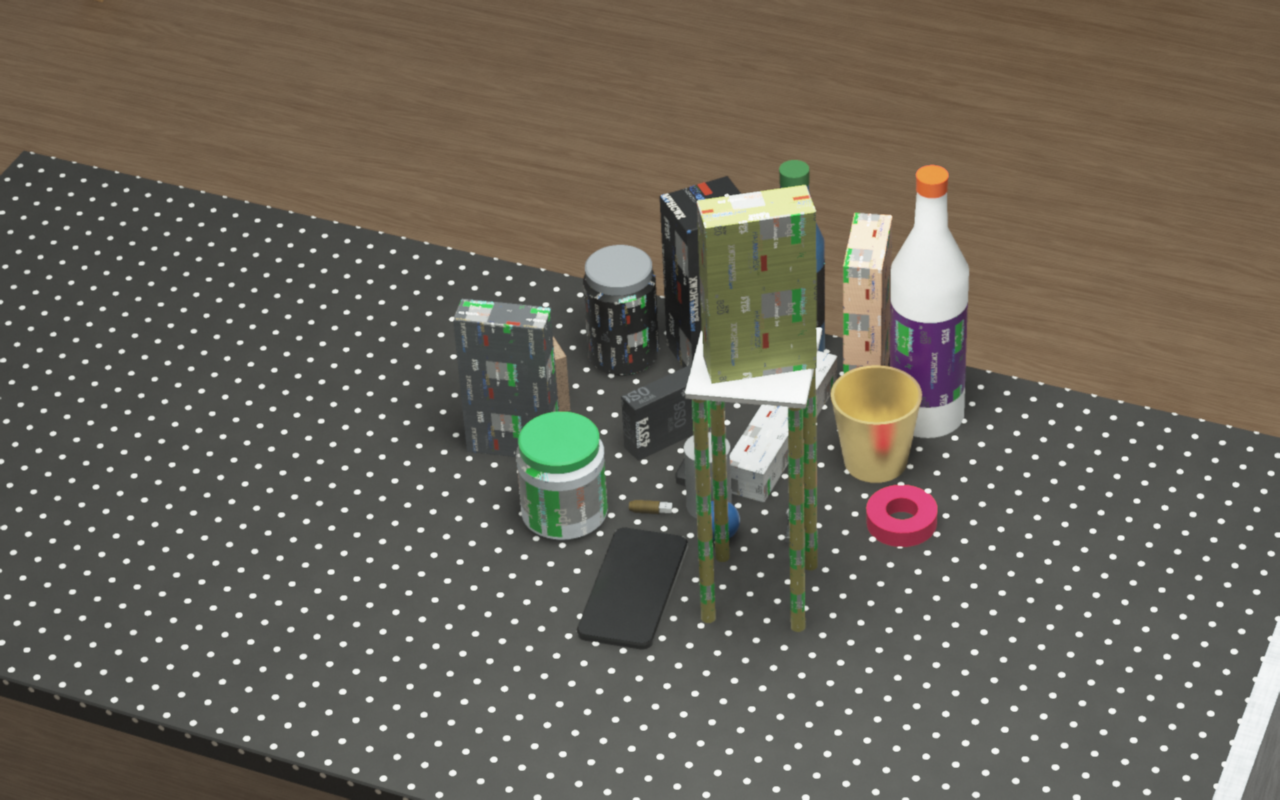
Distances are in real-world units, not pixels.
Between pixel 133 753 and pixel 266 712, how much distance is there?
105.8cm

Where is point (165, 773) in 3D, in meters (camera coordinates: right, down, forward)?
(-0.591, 0.465, 3.821)

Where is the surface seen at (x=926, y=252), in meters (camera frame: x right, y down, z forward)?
(0.277, -0.142, 2.962)

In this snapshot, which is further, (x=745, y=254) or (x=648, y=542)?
(x=648, y=542)

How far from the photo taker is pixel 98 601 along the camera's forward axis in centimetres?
296.6

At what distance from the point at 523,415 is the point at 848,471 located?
32.9cm

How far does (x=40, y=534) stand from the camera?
304.2cm

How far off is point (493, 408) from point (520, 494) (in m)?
0.11

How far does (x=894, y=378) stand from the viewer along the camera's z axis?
304.5 centimetres

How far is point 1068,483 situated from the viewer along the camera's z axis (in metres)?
3.03

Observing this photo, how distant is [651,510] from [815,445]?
234 mm

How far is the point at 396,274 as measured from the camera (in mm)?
3335

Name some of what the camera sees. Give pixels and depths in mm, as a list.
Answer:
- box [758, 284]: 2660 mm

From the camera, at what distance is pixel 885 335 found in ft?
10.25

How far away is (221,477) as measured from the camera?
3.10 meters

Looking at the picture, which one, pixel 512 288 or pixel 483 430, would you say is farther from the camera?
pixel 512 288

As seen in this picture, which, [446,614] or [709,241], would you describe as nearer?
[709,241]

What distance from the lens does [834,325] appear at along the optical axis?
4.43 metres
